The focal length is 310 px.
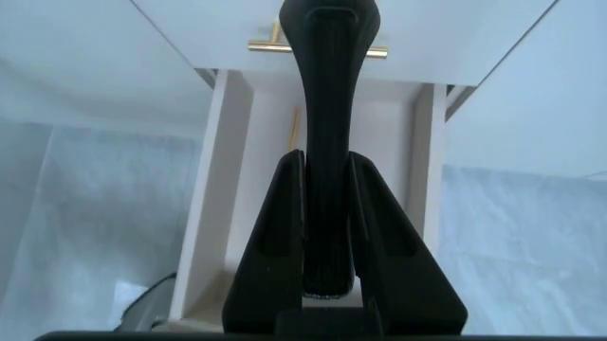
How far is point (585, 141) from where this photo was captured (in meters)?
0.556

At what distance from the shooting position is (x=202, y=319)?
473 mm

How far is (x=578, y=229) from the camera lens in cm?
83.6

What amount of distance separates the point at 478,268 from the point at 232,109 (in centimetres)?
79.2

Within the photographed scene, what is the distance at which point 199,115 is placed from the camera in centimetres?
65.5

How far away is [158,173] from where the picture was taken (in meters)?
1.048

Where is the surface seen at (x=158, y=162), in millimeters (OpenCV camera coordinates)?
(-486, -27, 1055)

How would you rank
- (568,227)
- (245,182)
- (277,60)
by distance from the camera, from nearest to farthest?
(277,60)
(245,182)
(568,227)

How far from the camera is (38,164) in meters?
1.087

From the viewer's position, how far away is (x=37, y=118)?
906 mm

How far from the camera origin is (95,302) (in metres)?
1.006

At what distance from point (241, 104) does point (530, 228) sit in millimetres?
844

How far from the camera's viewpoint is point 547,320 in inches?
32.78

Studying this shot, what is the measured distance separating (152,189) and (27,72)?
0.564m

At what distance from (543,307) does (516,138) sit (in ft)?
1.844

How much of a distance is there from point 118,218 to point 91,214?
104 millimetres

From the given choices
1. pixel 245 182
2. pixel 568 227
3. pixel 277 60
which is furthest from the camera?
pixel 568 227

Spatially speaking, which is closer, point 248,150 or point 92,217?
point 248,150

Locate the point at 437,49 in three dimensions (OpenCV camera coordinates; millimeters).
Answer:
(147, -131, 335)

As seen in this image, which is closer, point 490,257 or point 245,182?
point 245,182

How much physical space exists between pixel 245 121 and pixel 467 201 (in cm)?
67.0

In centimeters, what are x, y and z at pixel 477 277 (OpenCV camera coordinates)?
(49.3, 30.0, 86.6)

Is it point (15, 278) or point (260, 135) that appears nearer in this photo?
point (260, 135)
